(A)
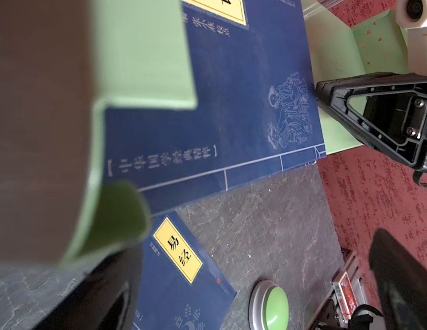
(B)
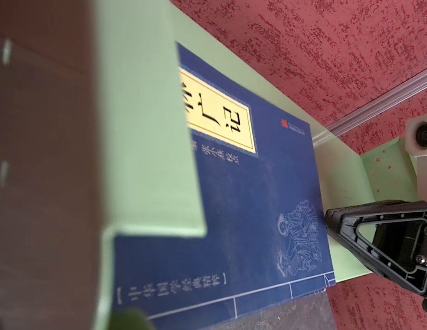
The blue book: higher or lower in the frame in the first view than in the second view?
higher

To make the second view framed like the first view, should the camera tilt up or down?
down

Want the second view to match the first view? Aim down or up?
down

